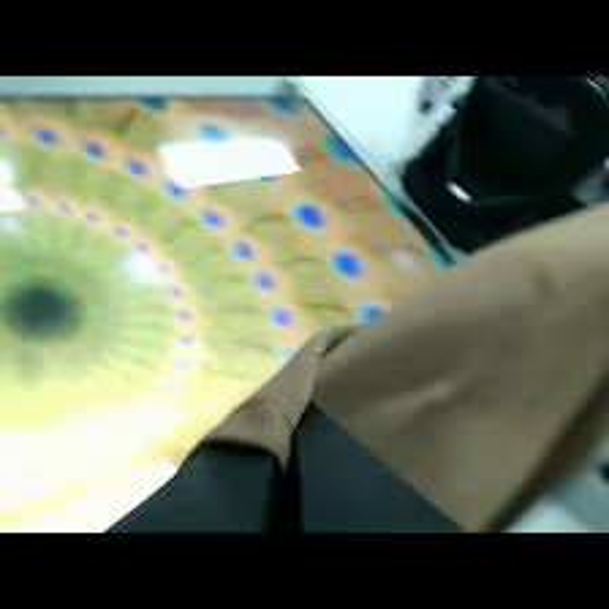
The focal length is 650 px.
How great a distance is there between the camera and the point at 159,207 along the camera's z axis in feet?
3.08

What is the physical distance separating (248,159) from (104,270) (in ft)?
1.30

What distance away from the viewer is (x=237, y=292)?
0.92m

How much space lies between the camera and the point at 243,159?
1.11m

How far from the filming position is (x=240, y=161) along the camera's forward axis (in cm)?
110.1

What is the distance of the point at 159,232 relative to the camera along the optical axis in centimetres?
91.1

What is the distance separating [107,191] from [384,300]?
0.46 m

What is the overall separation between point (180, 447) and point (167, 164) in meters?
0.47

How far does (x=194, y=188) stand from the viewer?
1002 millimetres

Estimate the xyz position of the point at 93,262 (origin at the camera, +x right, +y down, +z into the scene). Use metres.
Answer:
(-0.241, -0.067, 0.826)

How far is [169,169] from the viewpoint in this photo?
3.280 ft

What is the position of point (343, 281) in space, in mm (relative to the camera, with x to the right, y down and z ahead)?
(96, -54, 1046)

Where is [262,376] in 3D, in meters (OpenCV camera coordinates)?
(-0.028, 0.080, 0.847)

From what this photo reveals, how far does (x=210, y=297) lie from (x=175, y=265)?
6.6 centimetres

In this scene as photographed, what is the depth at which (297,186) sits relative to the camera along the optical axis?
1139 millimetres

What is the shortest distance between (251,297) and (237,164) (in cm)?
28.4

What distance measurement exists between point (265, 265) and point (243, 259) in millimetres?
37

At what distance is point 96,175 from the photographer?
91.7 cm
